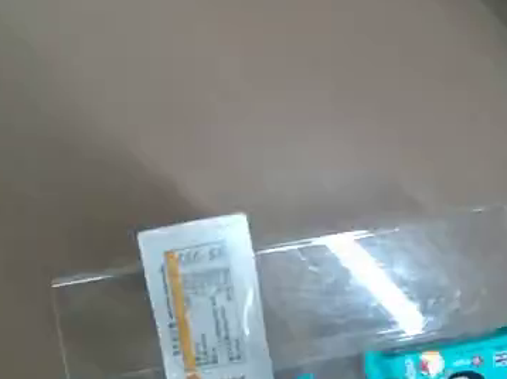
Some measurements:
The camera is 48 centimetres above the tabletop.
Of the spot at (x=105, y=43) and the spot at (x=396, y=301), the spot at (x=396, y=301) is higher.
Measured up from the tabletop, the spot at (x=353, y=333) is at 14 centimetres.
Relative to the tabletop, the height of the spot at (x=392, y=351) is 12 centimetres.
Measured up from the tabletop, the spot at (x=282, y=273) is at 14 centimetres.
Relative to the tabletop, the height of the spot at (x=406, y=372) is 13 centimetres.
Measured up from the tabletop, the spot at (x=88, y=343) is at 13 centimetres.
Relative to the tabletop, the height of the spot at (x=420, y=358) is 13 centimetres.
